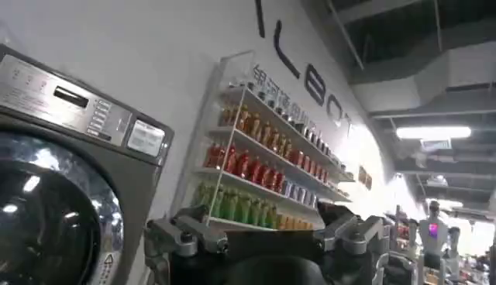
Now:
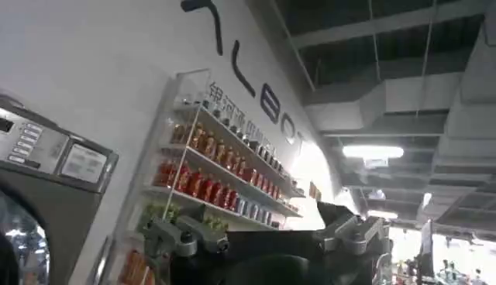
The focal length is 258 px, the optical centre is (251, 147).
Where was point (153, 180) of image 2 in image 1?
[204, 162]
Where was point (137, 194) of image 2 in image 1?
[189, 174]
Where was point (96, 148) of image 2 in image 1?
[155, 123]
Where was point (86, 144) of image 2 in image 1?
[146, 120]
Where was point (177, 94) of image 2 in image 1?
[222, 78]
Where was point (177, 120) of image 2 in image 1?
[223, 103]
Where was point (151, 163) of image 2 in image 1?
[201, 146]
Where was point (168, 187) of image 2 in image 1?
[218, 168]
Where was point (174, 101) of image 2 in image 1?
[220, 85]
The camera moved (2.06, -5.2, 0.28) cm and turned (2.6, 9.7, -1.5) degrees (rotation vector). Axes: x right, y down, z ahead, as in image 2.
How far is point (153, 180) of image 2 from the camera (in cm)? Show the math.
Same point in image 1: (204, 162)
Lens distortion: small
Without the rotation = (204, 162) rotated by (-2.6, -9.7, 1.5) degrees = (156, 173)
Disparity in y = 173 − 180 = -7 px, too small to triangulate
Depth by eye ≈ 170.8 cm
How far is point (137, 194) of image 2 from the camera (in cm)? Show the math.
Same point in image 1: (189, 174)
Lens distortion: small
Without the rotation = (189, 174) rotated by (-2.6, -9.7, 1.5) degrees = (139, 186)
Disparity in y = 186 − 194 = -8 px, too small to triangulate
Depth by eye ≈ 166.9 cm
